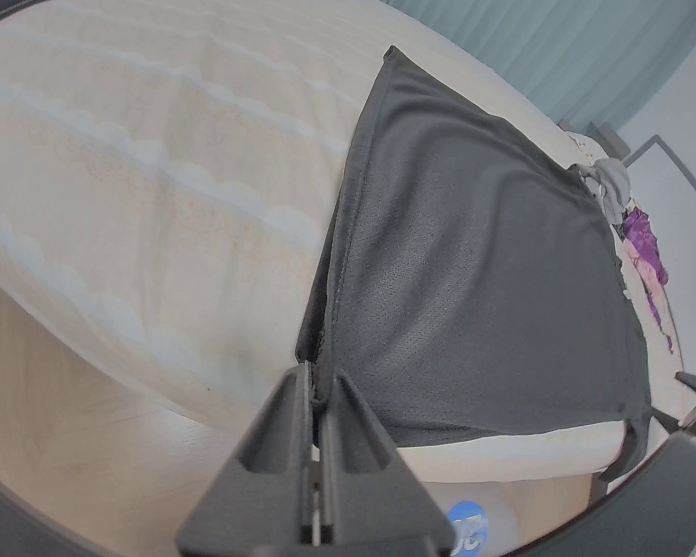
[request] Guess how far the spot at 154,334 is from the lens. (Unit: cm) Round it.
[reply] 9 centimetres
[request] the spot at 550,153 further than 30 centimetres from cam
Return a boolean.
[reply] true
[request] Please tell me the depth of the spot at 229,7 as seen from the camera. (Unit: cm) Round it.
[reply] 21 centimetres
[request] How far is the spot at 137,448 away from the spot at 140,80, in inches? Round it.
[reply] 21 inches
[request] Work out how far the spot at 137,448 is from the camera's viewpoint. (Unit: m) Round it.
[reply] 0.33 metres
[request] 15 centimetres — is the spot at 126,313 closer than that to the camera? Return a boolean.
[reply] true
